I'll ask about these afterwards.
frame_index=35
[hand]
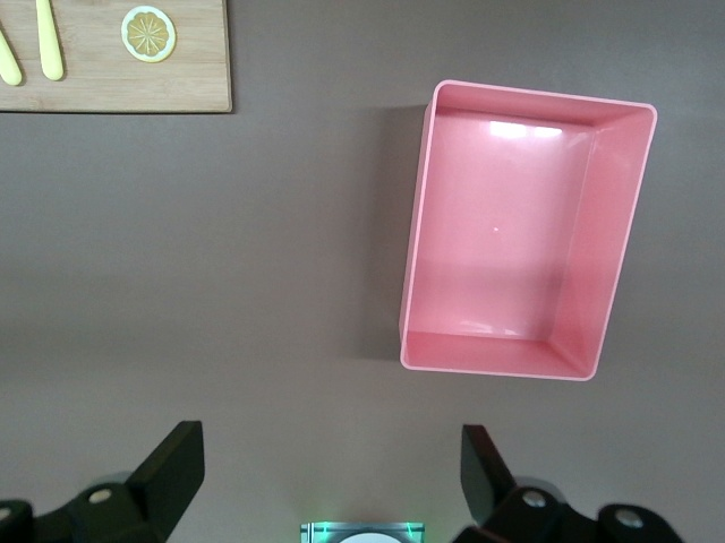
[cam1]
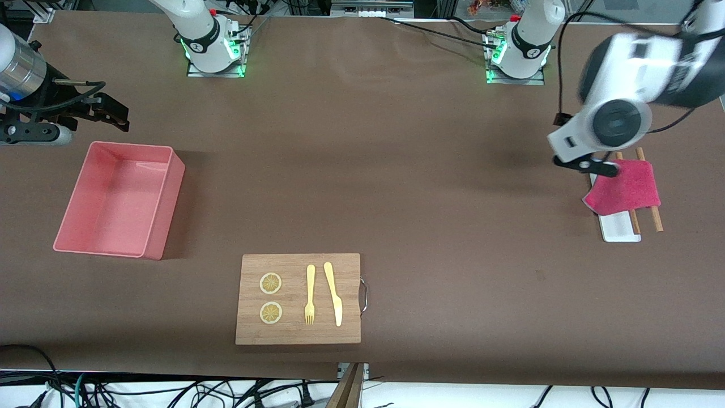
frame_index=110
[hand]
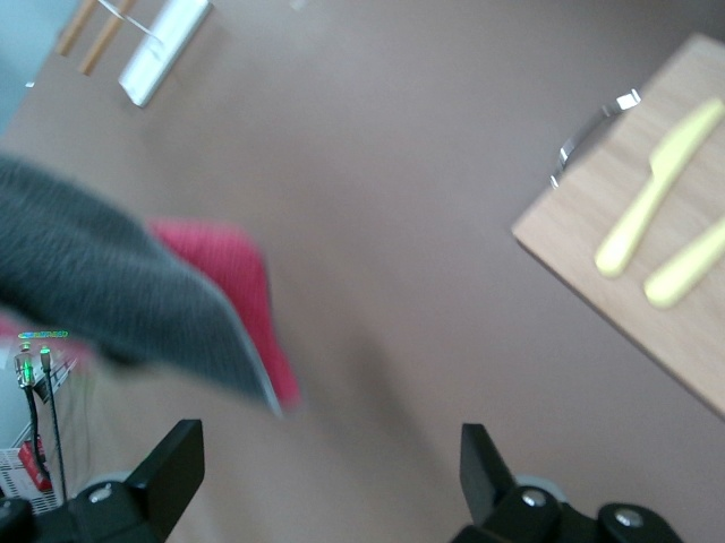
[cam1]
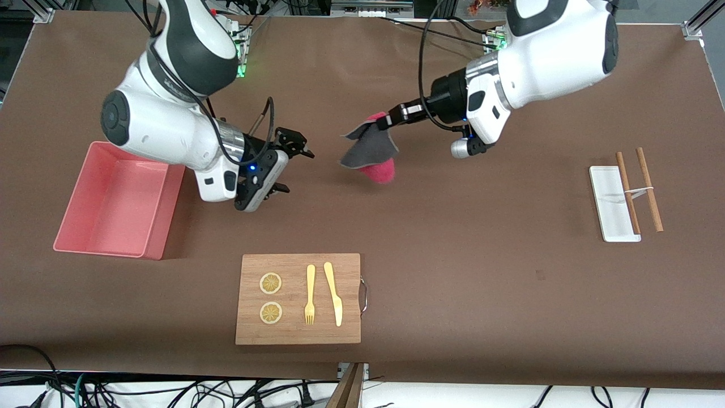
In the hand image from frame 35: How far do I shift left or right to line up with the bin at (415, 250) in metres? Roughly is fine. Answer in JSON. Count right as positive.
{"right_m": 0.07}
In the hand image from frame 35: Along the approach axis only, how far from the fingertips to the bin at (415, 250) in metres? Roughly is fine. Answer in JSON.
{"value_m": 0.35}
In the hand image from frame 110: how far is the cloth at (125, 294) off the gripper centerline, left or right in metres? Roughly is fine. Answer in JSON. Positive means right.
{"right_m": -0.12}
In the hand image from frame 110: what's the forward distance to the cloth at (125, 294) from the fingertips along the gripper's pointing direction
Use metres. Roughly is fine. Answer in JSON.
{"value_m": 0.09}
